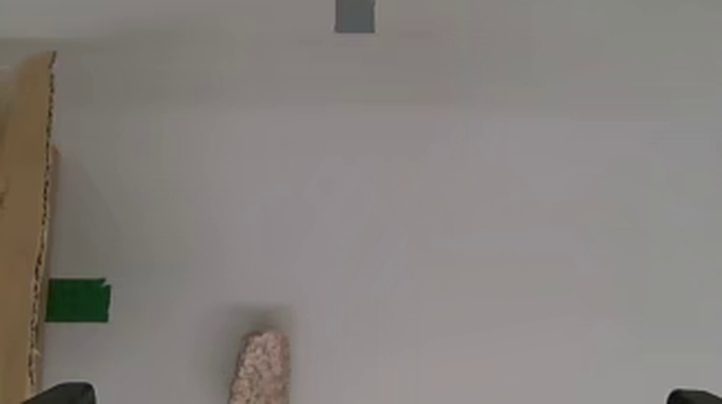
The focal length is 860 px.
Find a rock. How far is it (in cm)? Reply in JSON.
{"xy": [259, 400], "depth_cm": 46.8}
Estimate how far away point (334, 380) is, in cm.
48.4
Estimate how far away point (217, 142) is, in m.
0.52
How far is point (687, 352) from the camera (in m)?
0.48
